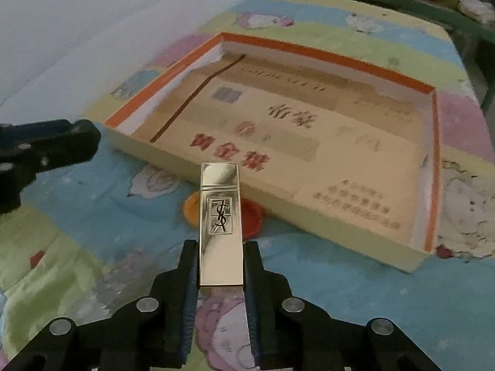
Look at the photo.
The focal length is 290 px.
Q1. The gold bar — how wide is it in reality? Tell me briefly.
A1. The width of the gold bar is 1.7cm.

Q2. Compute the norm of the vector from the gold bar located at (222, 247) to the shallow orange-rimmed box located at (406, 255). Answer in a sentence.
A2. The distance of the gold bar located at (222, 247) from the shallow orange-rimmed box located at (406, 255) is about 13.5cm.

Q3. checking depth order, the shallow orange-rimmed box or the gold bar nearer the camera? Answer in a sentence.
A3. Comparing the shallow orange-rimmed box with the gold bar, the nearer to the camera is the gold bar.

